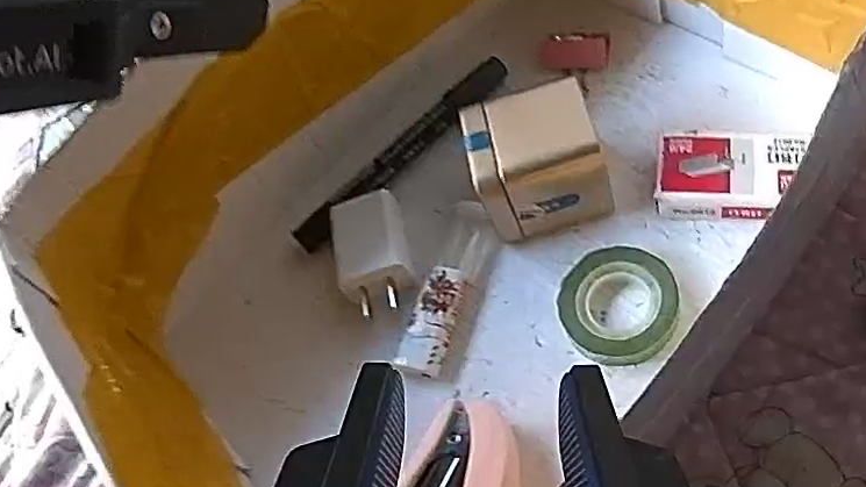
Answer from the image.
- is the box located at (713, 174) down or up from the green tape roll in the photo? one word answer
- Up.
- Is the green tape roll narrow enough to fit between gripper fingers opened all the way to 9 centimeters?
- Yes.
